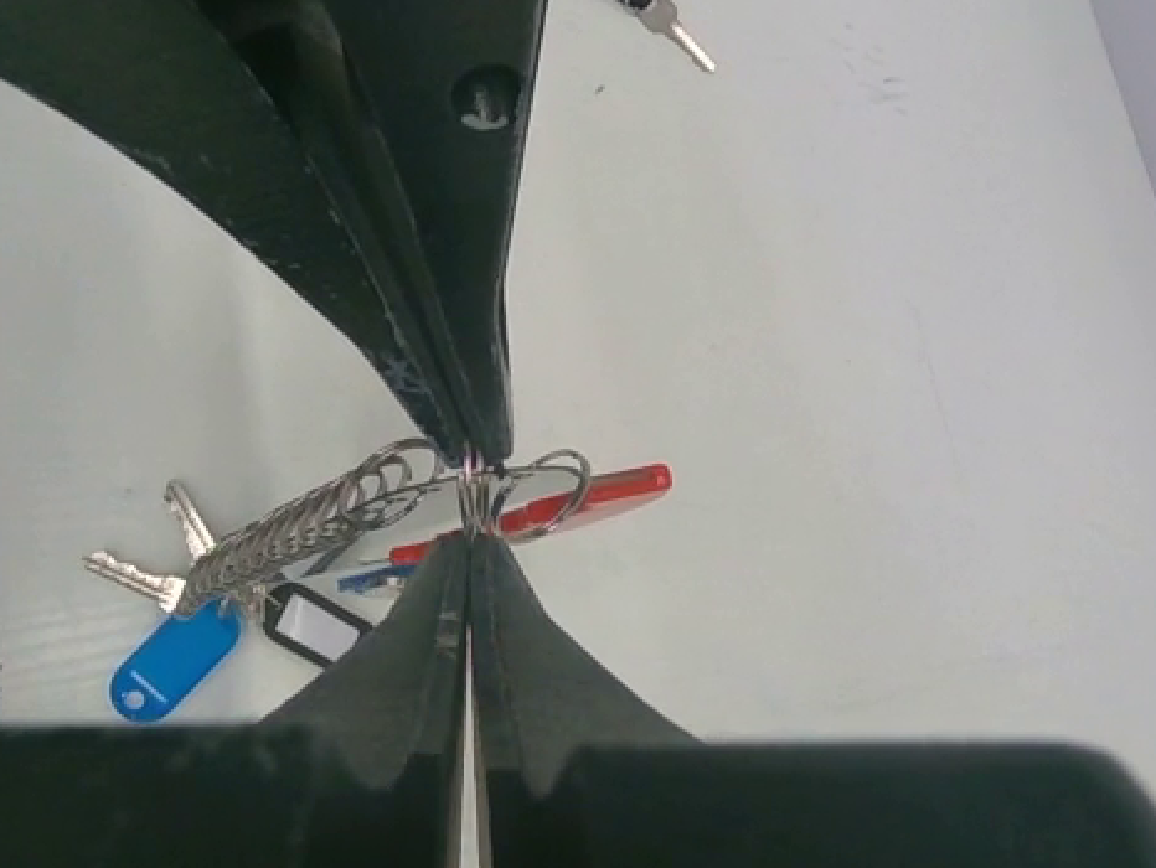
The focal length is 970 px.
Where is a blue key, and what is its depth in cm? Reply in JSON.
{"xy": [184, 648], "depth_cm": 31.0}
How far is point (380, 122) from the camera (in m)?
0.100
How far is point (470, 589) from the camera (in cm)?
12.1
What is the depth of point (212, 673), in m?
0.322
